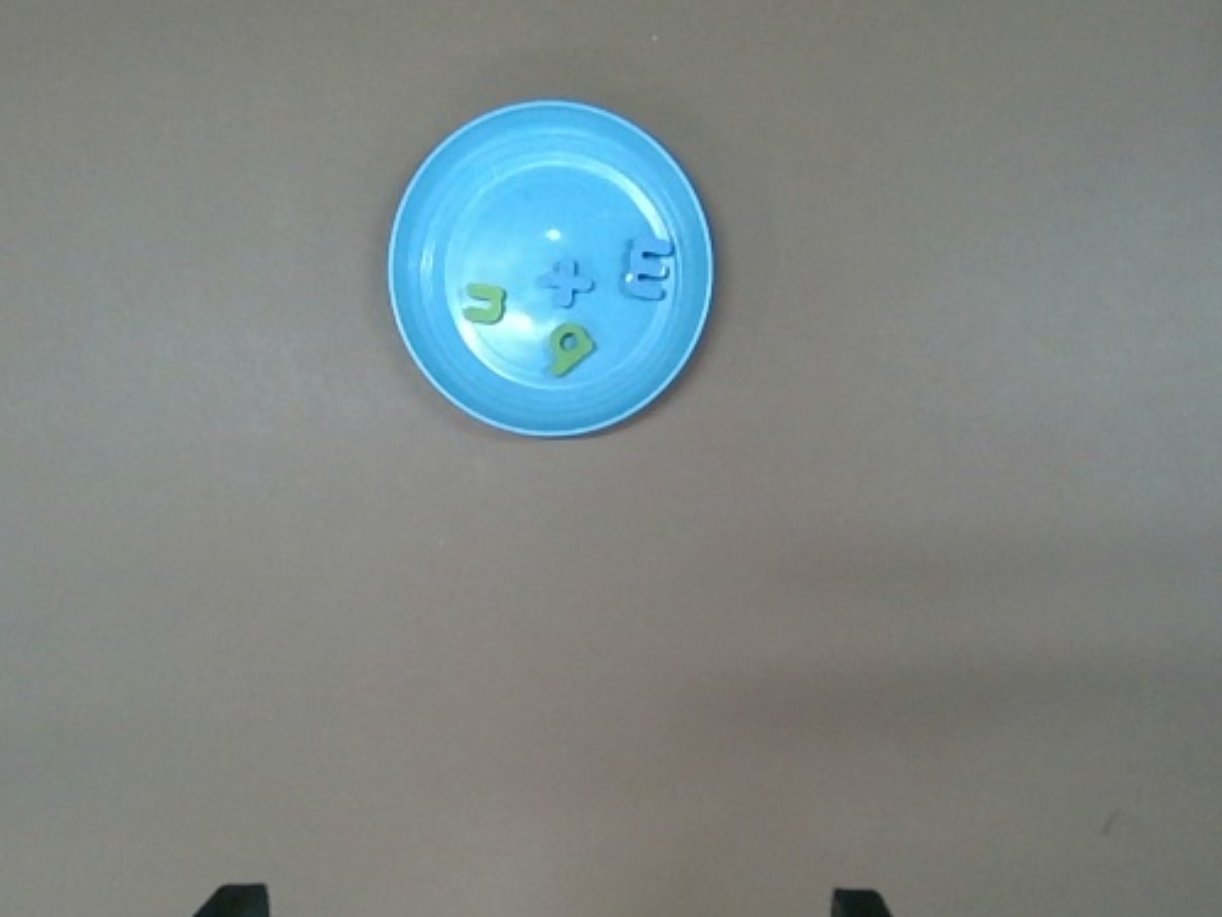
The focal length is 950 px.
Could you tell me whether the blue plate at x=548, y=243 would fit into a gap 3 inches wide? No
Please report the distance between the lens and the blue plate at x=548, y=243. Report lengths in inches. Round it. Somewhere near 23 inches.
